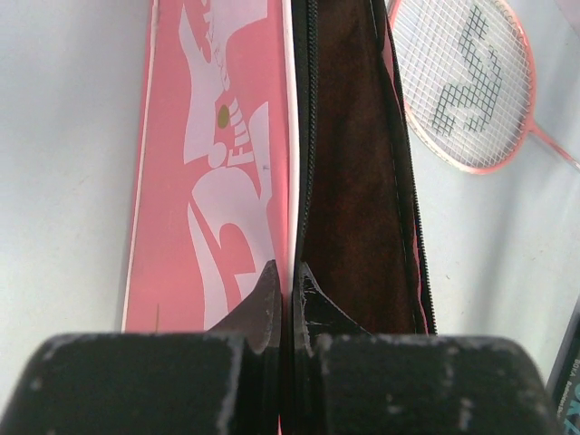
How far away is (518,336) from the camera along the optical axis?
19.73 inches

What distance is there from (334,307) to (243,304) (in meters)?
0.025

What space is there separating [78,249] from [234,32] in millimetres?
175

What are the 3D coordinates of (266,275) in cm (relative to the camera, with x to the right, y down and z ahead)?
(-0.9, 1.8, 12.1)

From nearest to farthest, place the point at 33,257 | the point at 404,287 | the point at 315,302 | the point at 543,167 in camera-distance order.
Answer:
the point at 315,302 → the point at 404,287 → the point at 33,257 → the point at 543,167

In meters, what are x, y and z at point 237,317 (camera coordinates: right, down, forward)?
(-0.014, 0.024, 0.087)

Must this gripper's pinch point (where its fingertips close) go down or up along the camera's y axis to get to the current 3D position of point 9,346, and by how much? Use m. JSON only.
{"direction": "down", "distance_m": 0.062}

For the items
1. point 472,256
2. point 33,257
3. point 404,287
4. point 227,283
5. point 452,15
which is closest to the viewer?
point 227,283

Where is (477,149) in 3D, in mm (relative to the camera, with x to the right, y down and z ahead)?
(219, -86, 416)

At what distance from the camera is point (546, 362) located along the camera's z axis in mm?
544

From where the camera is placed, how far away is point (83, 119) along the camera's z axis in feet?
0.739

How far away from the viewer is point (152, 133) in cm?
23.7

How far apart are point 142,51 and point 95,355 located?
25.6cm

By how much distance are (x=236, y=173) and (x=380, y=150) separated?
0.090 m

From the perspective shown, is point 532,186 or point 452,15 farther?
point 532,186

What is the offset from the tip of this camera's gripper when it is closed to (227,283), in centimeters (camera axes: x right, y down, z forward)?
(-2.8, 1.0, 0.9)

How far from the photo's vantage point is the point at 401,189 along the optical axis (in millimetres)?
192

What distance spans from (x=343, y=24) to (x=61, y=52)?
0.174 meters

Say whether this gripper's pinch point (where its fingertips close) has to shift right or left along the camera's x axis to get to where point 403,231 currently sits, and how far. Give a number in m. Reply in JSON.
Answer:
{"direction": "right", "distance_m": 0.061}

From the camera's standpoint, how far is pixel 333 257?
0.194m

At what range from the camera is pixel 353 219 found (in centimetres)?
19.6

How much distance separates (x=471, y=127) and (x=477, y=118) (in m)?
0.014

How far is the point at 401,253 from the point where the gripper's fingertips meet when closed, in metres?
0.069

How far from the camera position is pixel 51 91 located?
0.704 ft

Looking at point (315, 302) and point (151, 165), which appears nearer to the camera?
point (315, 302)

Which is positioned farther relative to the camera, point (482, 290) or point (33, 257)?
point (482, 290)

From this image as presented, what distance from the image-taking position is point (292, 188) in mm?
117
